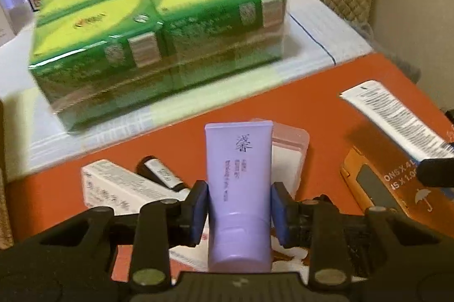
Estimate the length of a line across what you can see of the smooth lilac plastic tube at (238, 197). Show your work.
Actual size ≈ 2.8 cm
Endpoints: (210, 198), (269, 196)
Size in the image = sqrt((269 - 210)^2 + (198 - 196)^2) = 59 px
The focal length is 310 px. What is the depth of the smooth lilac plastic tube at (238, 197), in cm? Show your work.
Distance = focal length * actual size / size in the image = 310 * 2.8 / 59 = 14.7 cm
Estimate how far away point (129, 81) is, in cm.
28.9
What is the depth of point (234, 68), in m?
0.345
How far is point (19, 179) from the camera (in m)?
0.269
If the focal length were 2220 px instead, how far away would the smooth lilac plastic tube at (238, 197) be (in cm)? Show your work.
Distance = focal length * actual size / size in the image = 2220 * 2.8 / 59 = 105.4 cm
